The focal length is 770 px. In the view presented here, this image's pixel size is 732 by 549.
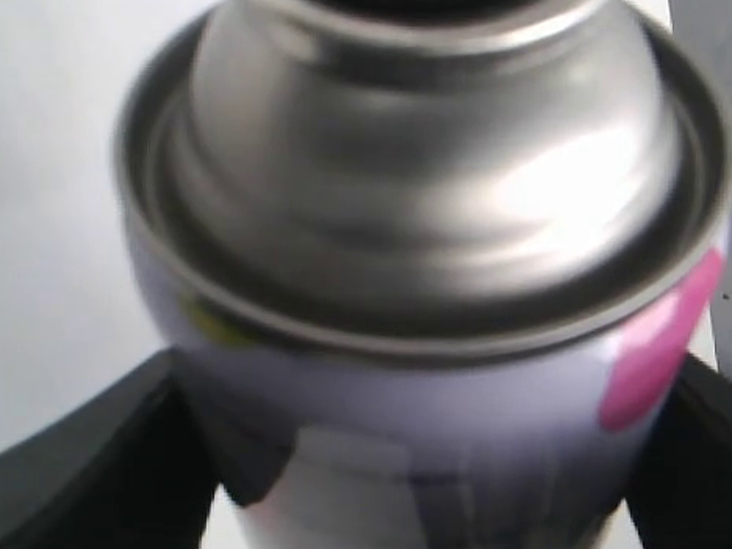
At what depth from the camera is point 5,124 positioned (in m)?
0.192

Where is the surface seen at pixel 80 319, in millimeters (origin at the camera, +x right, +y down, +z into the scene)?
(-74, 11, 209)

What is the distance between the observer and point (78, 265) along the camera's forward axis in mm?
207

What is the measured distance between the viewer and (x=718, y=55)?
2.253ft

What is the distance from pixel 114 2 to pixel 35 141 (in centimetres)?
4.4

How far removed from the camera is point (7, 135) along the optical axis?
19.2 cm

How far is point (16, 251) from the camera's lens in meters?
0.197

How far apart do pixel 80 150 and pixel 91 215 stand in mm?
17

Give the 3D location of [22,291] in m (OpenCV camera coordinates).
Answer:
(-0.084, 0.004, 0.198)

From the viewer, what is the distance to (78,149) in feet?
0.670

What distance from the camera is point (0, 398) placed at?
0.197 meters

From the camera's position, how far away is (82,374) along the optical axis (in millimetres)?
211

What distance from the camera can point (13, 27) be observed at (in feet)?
0.625

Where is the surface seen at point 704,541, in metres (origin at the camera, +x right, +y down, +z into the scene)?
(0.042, 0.033, 0.096)
